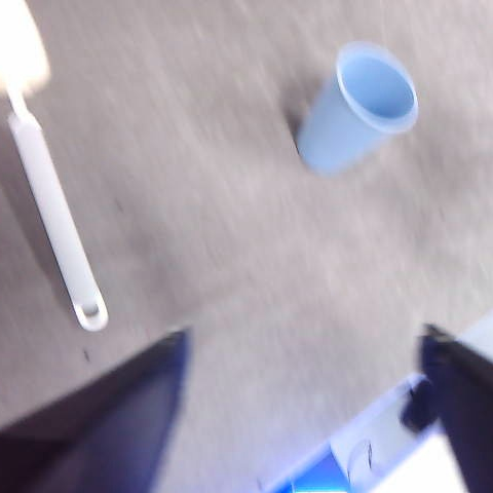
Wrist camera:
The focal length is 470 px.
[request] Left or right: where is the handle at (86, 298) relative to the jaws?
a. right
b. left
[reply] b.
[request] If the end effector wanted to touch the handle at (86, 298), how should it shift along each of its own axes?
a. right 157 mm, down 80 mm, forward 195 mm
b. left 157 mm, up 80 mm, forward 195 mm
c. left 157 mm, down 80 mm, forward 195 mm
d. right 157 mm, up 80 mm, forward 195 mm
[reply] c.
